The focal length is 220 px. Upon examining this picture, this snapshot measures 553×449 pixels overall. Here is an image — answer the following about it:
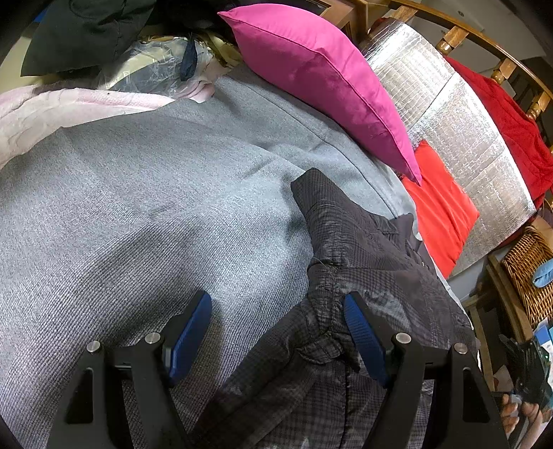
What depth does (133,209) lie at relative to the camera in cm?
11.0

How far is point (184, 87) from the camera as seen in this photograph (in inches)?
10.39

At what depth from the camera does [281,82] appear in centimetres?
26.3

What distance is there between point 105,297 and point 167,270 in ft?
0.117

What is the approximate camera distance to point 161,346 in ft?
0.204

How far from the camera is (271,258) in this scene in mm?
152

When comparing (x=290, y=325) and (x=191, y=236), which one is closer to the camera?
(x=290, y=325)

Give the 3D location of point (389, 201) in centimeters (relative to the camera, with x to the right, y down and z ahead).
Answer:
(19.4, -4.3, 34.2)

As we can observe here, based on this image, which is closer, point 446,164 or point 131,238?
point 131,238

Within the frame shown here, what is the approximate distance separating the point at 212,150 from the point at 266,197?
0.077 metres

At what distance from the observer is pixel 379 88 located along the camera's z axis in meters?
0.237

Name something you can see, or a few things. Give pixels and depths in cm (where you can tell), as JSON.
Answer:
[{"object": "dark grey quilted jacket", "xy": [366, 241], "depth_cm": 15.5}, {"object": "wooden rail", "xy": [455, 31]}, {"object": "red cushion", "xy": [437, 213], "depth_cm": 56.7}, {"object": "wicker basket", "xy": [526, 273]}, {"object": "magenta pillow", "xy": [312, 71], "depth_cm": 22.0}, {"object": "pink blanket", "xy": [46, 113]}]

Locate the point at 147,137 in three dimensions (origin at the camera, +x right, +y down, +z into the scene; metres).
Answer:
(-0.120, -0.084, 0.167)

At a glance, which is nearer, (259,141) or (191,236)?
(191,236)

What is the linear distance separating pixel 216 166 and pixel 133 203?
94 millimetres

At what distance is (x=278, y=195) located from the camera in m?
0.207

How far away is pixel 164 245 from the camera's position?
10.5 cm

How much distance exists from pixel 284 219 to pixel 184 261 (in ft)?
0.327
